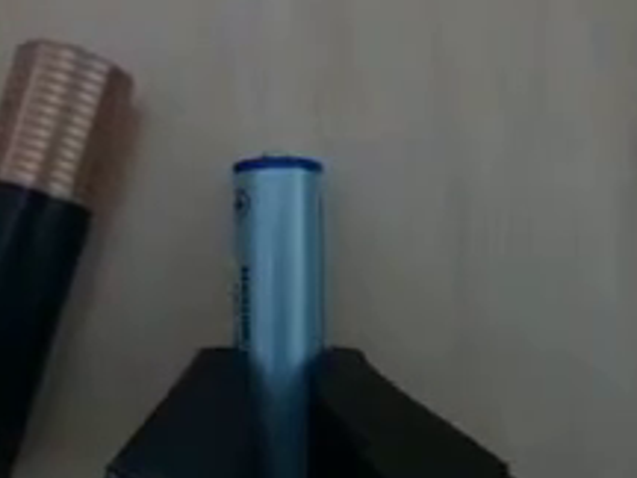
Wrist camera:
The distance from the camera to the surface at <193, 7> is 11.1 cm.
The surface at <166, 4> appears at a camera distance of 11.1 cm.
The surface at <287, 169> lies at roughly 10.2 cm from the camera.
The distance between the lens and the surface at <202, 184> is 10.9 cm.
The distance from the surface at <561, 87> to the surface at <287, 169> is 3.4 cm.
